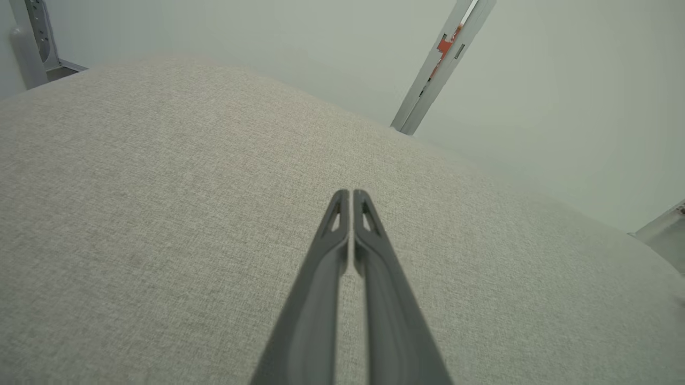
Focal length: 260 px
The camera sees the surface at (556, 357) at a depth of 199 millimeters.
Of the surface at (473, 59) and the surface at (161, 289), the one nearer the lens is the surface at (161, 289).
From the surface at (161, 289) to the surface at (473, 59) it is 731 millimeters.
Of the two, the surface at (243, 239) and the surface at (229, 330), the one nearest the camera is the surface at (229, 330).
